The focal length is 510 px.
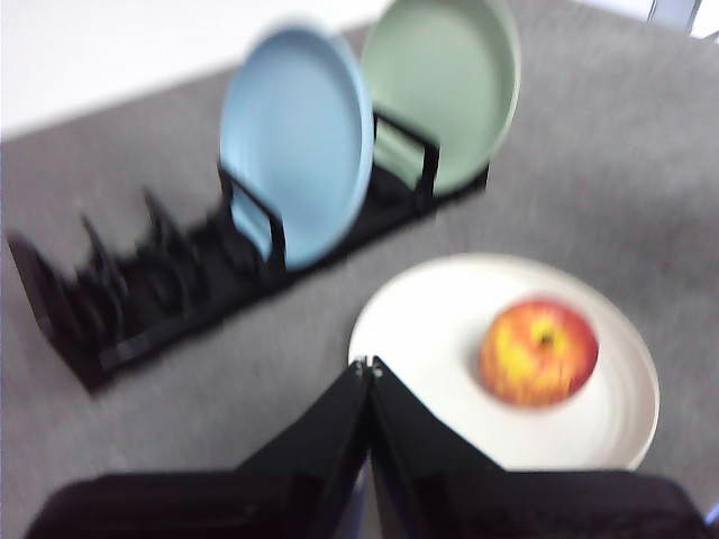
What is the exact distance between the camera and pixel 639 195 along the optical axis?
517mm

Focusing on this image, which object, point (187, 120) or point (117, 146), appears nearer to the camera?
point (117, 146)

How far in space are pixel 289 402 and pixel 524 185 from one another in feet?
1.100

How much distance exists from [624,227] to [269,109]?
0.348 meters

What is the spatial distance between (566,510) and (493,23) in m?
0.459

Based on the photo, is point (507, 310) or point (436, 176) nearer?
point (507, 310)

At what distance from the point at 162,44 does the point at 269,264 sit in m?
0.464

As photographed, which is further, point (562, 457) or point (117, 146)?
point (117, 146)

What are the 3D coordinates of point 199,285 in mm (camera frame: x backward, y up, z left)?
(-420, -13, 139)

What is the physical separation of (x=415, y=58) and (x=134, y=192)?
12.93 inches

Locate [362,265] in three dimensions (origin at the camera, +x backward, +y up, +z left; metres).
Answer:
(-0.461, 0.004, 0.005)

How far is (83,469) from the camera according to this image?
332 mm

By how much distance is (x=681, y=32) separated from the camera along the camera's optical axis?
2.646ft

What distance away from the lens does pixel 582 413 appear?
0.340 metres

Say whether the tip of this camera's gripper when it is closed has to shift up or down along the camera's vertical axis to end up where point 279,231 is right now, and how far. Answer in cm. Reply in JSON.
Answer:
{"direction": "up", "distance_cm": 5.7}

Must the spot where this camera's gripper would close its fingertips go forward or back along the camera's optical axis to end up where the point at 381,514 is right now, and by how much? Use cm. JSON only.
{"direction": "back", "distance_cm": 2.4}

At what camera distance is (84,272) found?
421 millimetres

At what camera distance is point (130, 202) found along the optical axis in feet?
1.779

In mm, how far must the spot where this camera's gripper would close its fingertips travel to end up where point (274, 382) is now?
259

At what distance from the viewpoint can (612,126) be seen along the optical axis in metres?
0.613

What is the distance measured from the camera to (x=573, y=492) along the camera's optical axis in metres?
0.054

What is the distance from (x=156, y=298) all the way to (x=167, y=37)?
465 mm

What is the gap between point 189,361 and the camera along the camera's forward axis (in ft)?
1.288

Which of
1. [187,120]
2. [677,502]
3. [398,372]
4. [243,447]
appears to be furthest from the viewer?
[187,120]

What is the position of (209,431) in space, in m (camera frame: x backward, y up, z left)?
(-0.349, -0.110, 0.108)

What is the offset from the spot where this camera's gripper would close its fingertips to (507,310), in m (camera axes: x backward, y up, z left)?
(-0.201, 0.001, -0.091)

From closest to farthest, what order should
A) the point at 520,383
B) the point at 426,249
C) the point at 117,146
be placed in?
the point at 520,383 < the point at 426,249 < the point at 117,146
